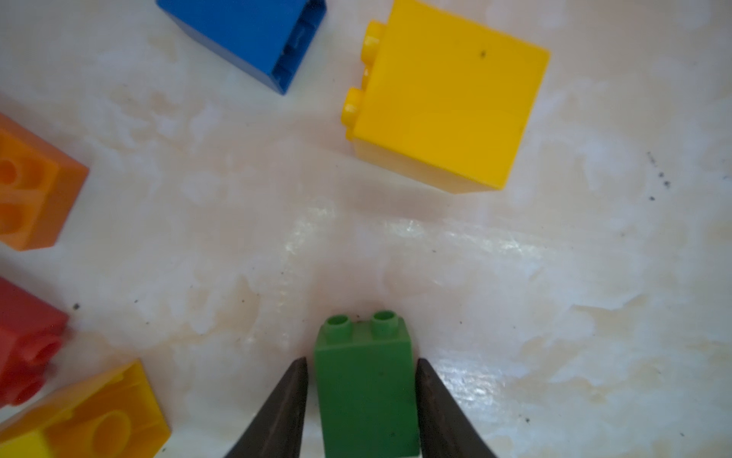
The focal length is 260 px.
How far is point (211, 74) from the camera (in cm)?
9.0
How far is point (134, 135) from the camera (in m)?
0.092
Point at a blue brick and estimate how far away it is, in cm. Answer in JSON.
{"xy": [260, 34], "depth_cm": 7.4}
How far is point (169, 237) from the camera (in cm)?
9.5
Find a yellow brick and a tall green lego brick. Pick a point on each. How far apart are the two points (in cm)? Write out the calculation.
Yellow brick: at (435, 115), depth: about 6.1 cm
Tall green lego brick: at (364, 365), depth: about 8.0 cm
Difference in the image plane: about 6.7 cm
Depth difference = 8.0 - 6.1 = 1.9 cm
Total distance = sqrt(difference in the image plane^2 + depth difference^2) = sqrt(6.7^2 + 1.9^2) = 7.0 cm
